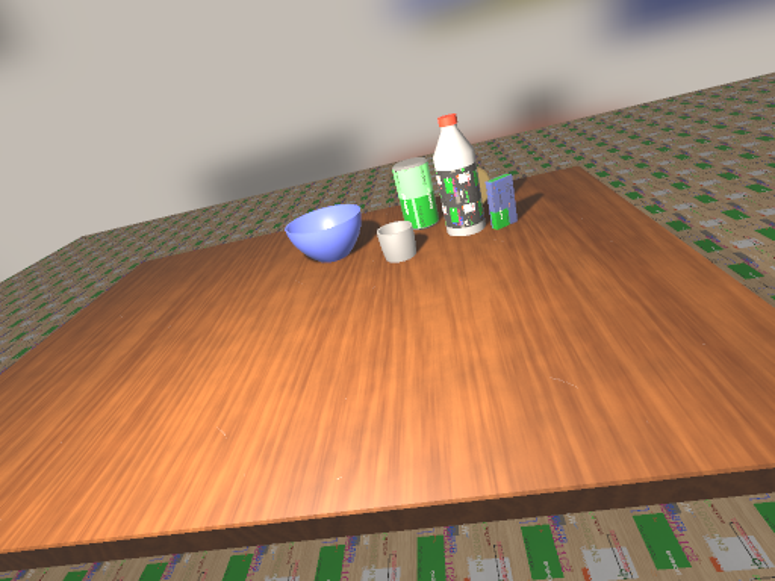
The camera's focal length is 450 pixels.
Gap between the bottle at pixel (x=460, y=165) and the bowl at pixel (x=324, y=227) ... 14 cm
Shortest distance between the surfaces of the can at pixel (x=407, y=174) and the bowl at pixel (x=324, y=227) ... 8 cm
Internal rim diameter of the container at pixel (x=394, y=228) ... 5 cm
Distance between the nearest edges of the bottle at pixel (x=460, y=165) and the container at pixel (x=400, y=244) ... 7 cm
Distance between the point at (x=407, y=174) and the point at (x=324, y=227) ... 20 cm
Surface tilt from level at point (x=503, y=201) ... 90°
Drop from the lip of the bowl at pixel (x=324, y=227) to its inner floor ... 7 cm
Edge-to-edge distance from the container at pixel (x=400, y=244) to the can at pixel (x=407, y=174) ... 7 cm
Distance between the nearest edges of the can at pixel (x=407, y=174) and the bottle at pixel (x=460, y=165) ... 4 cm
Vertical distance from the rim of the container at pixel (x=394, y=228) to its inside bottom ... 5 cm
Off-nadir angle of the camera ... 63°
